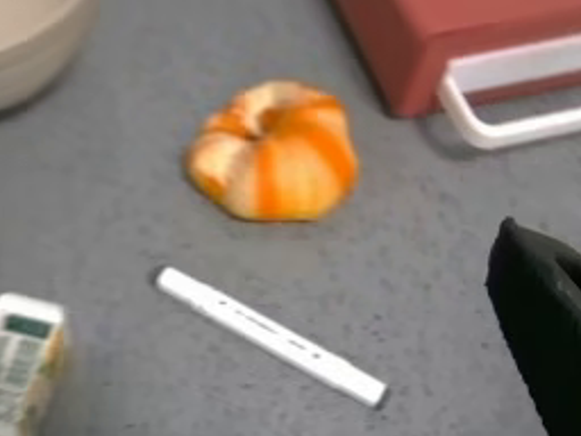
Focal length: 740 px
Along the viewing direction, how far away is the spot at (341, 23)?

584 mm

Along the viewing direction, how far away is the spot at (445, 114)?

544 mm

Along the viewing direction, how far away is the spot at (482, 60)?

496 mm

Along the viewing direction, how far away is the spot at (393, 321)?

448 mm

Along the viewing direction, how far away is the spot at (291, 407)?

409 mm

Along the viewing direction, how far away is the spot at (14, 101)?

462 mm

More than 300 mm between the camera and the spot at (436, 48)?

yes

